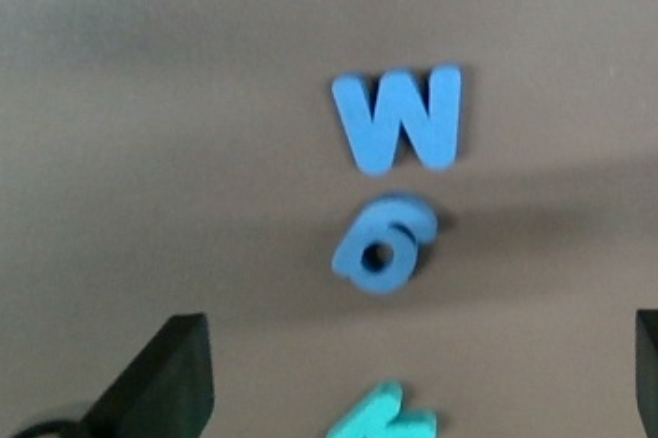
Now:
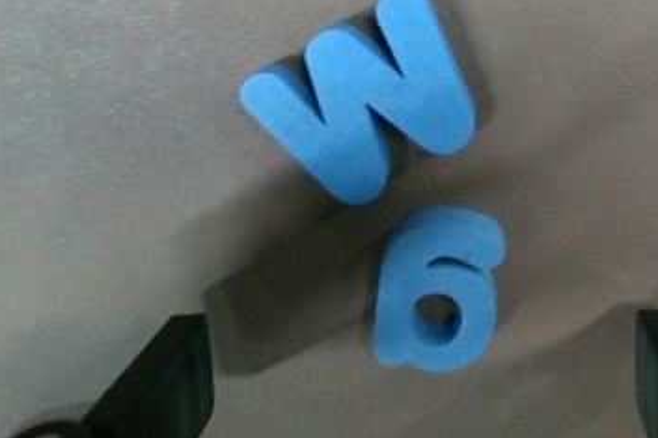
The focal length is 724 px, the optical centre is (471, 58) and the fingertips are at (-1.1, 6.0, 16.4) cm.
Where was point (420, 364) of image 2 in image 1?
[355, 280]
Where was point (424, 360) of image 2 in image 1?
[358, 278]
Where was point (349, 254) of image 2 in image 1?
[345, 199]
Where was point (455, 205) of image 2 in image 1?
[421, 198]
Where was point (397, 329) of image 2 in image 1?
[351, 253]
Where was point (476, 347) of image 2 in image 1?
[394, 283]
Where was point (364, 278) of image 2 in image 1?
[347, 217]
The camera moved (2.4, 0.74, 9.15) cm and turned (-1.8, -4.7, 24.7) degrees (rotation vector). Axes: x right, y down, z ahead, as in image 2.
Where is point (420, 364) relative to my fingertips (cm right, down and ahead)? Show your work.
Match in image 1: (355, 280)
Lens distortion: small
Without the rotation = (355, 280) rotated by (1.8, 4.7, -24.7) degrees = (511, 270)
Shift in y = 270 - 364 = -94 px
Pixels from centre = 270 - 58 = 212 px
Depth = (focal length * move down - pixels from centre * move ahead) / shift = (724 * 0.74 - 212 * 9.15) / (-94) = (535.76 - 1939.8) / (-94) = -1404.04 / (-94) = 14.9 cm
Right of the camera = (x - centre x) * depth / focal length = (420 - 471) * 14.9 / 724 = -1.0 cm
Down from the camera = (y - centre y) * depth / focal length = (364 - 58) * 14.9 / 724 = 6.3 cm
From the fingertips = (right, down, depth) - fingertips = (-1.0, 6.3, 14.9) - (-1.1, 6.0, 16.4) = (0.1, 0.3, -1.5) cm
Between the fingers? yes
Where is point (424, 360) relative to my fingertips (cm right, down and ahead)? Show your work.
Match in image 1: (358, 278)
Lens distortion: small
Without the rotation = (358, 278) rotated by (1.8, 4.7, -24.7) degrees = (513, 267)
Shift in y = 267 - 360 = -93 px
Pixels from centre = 267 - 58 = 209 px
Depth = (focal length * move down - pixels from centre * move ahead) / shift = (724 * 0.74 - 209 * 9.15) / (-93) = (535.76 - 1912.35) / (-93) = -1376.59 / (-93) = 14.8 cm
Right of the camera = (x - centre x) * depth / focal length = (424 - 471) * 14.8 / 724 = -1.0 cm
Down from the camera = (y - centre y) * depth / focal length = (360 - 58) * 14.8 / 724 = 6.2 cm
From the fingertips = (right, down, depth) - fingertips = (-1.0, 6.2, 14.8) - (-1.1, 6.0, 16.4) = (0.1, 0.2, -1.6) cm
Between the fingers? yes
